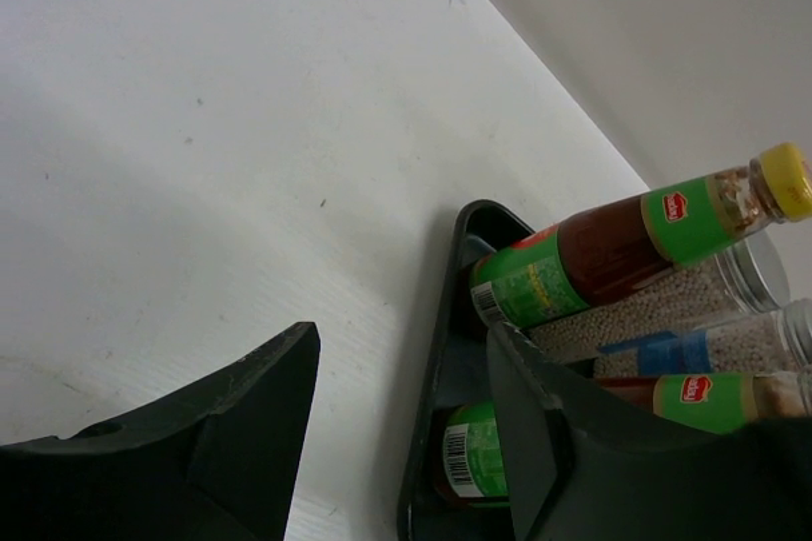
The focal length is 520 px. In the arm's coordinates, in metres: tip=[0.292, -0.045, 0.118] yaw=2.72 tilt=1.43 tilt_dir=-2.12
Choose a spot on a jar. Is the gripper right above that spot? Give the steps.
Jar: at (740, 282)
Spot straight below the gripper: (237, 405)
Gap right in the picture ≈ 0.199 m
Gap up in the picture ≈ 0.070 m
Picture right, in the arm's axes = (cos(yaw), sin(yaw)) = (cos(2.72), sin(2.72)) = (-0.912, 0.409)
Picture up, in the arm's axes = (-sin(yaw), cos(yaw)) = (-0.409, -0.912)
Move = gap right × picture right + gap up × picture up = 0.199 × (-0.912, 0.409) + 0.070 × (-0.409, -0.912) = (-0.210, 0.018) m
New position = tip + move = (0.292, -0.045) + (-0.210, 0.018) = (0.082, -0.027) m
Distance to move = √((-0.210)² + 0.018²) = 0.211 m
Lined up (within 0.02 m)? 0.211 ≥ 0.02, so no
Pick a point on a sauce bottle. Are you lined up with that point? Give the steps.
Sauce bottle: at (612, 249)
Spot straight below the gripper: (237, 405)
Gap right in the picture ≈ 0.129 m
Gap up in the picture ≈ 0.077 m
Picture right, in the arm's axes = (cos(yaw), sin(yaw)) = (cos(2.72), sin(2.72)) = (-0.912, 0.409)
Picture up, in the arm's axes = (-sin(yaw), cos(yaw)) = (-0.409, -0.912)
Move = gap right × picture right + gap up × picture up = 0.129 × (-0.912, 0.409) + 0.077 × (-0.409, -0.912) = (-0.149, -0.017) m
New position = tip + move = (0.292, -0.045) + (-0.149, -0.017) = (0.143, -0.062) m
Distance to move = √((-0.149)² + (-0.017)²) = 0.150 m
Lined up (within 0.02 m)? 0.150 ≥ 0.02, so no
